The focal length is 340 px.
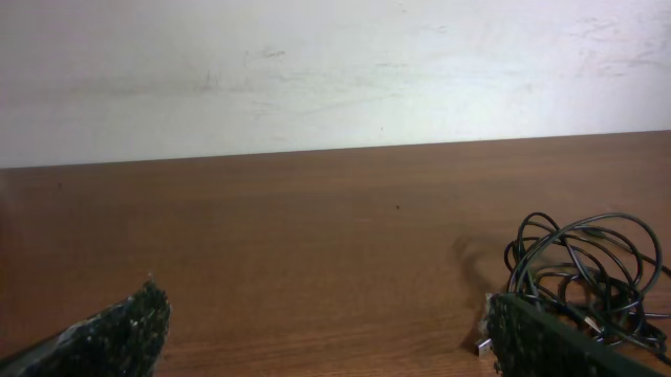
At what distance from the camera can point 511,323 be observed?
91 millimetres

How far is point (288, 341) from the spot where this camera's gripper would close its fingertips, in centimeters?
21.0

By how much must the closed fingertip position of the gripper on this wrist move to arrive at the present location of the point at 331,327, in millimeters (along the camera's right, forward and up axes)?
(-3, 197, -85)

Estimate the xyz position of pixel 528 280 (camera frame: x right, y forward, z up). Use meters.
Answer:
(0.168, 0.295, -0.080)

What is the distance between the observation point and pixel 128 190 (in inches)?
20.16

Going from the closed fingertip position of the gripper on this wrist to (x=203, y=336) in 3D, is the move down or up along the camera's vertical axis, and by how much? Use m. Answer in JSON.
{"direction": "down", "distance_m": 0.091}

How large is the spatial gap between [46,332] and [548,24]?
770mm

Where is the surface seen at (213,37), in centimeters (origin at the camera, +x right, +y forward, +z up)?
(-19.1, 52.5, 23.6)

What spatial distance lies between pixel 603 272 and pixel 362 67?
432 millimetres

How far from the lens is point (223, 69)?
551mm

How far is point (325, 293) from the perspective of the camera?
1.064 ft

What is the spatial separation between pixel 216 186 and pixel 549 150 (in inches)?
22.68

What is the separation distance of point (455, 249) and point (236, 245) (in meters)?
0.247

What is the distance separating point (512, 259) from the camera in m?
0.361

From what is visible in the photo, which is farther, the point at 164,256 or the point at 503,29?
the point at 503,29

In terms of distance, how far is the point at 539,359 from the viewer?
3.17 inches

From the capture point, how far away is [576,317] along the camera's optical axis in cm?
28.4

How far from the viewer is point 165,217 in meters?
0.444

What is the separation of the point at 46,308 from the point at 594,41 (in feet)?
2.774

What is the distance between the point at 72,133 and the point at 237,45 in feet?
1.073

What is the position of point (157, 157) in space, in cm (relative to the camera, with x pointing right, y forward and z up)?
(-32.3, 61.3, 5.7)

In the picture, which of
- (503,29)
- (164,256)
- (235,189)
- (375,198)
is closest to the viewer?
(164,256)

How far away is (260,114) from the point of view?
592mm

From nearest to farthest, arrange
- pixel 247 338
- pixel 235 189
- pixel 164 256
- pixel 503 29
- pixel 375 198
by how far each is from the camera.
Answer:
pixel 247 338 → pixel 164 256 → pixel 375 198 → pixel 235 189 → pixel 503 29

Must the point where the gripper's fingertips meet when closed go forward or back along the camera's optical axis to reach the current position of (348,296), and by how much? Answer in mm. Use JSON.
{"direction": "forward", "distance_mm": 226}

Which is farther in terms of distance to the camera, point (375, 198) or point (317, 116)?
point (317, 116)
